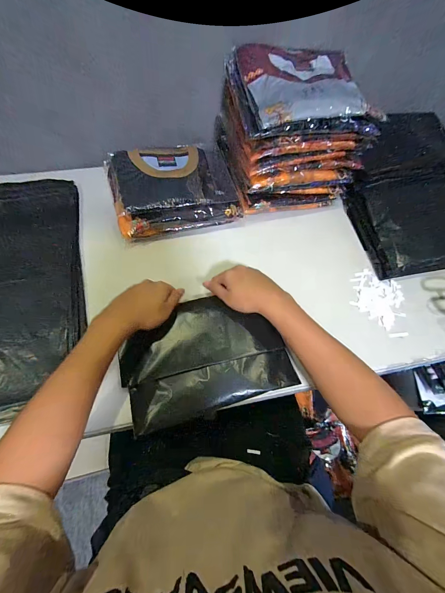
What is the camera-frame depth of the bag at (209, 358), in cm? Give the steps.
Edges: (121, 385), (278, 332)
Real span across the line of sight ≈ 28.5 cm
Span in the image = √((278 − 121)² + (385 − 332)²) = 166 px
Focal length ≈ 260 px
Distance = focal length × real span ÷ span in the image = 260 × 28.5 ÷ 166 = 44.6 cm
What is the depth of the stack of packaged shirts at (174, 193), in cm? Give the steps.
Edges: (113, 200), (231, 176)
Real span across the line of sight ≈ 26.7 cm
Span in the image = √((231 − 113)² + (200 − 176)²) = 120 px
Distance = focal length × real span ÷ span in the image = 260 × 26.7 ÷ 120 = 57.9 cm
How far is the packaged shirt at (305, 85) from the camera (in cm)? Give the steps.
Edges: (241, 120), (386, 117)
Real span across the line of sight ≈ 26.6 cm
Span in the image = √((386 − 241)² + (120 − 117)²) = 145 px
Distance = focal length × real span ÷ span in the image = 260 × 26.6 ÷ 145 = 47.7 cm
